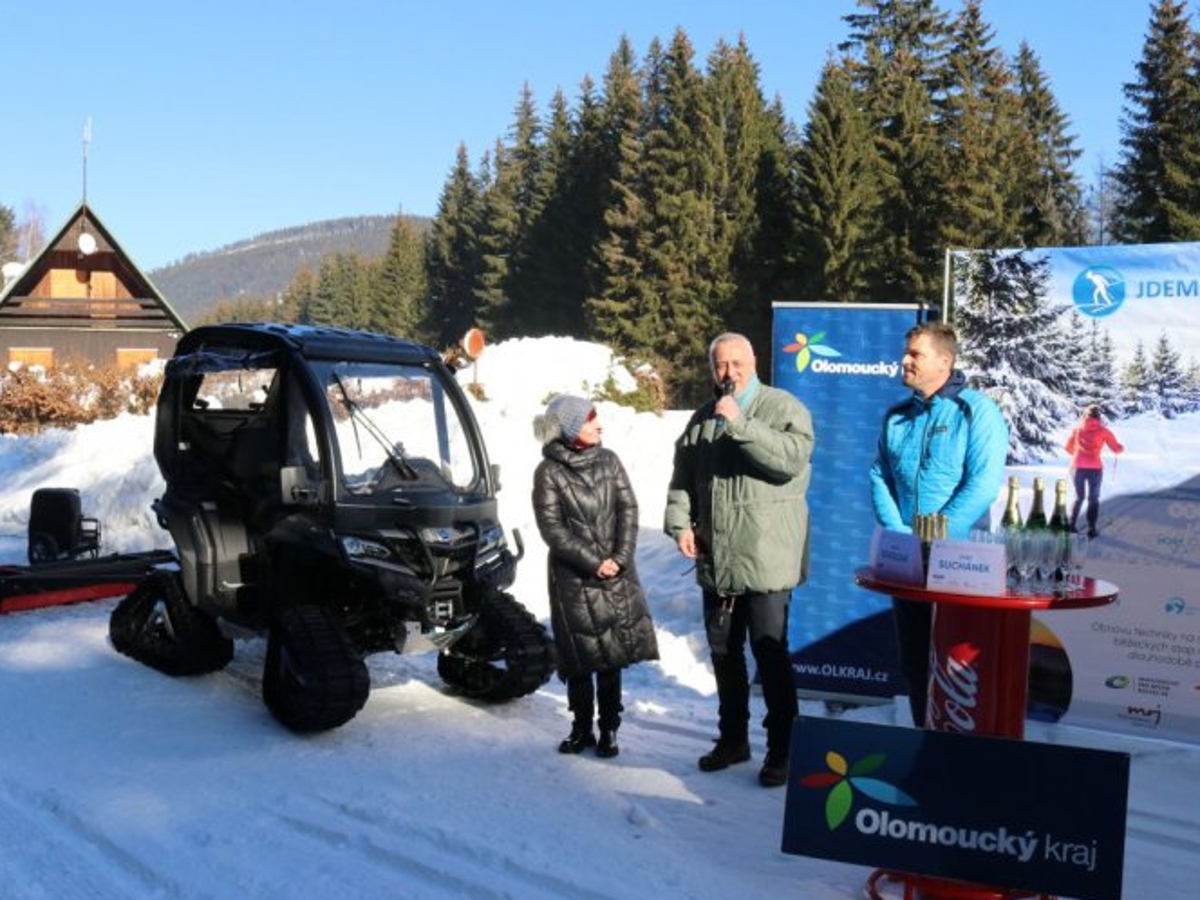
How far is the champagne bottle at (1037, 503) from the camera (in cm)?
434.2
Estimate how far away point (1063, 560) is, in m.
4.012
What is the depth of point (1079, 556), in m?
4.055
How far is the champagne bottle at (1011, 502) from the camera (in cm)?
444.1
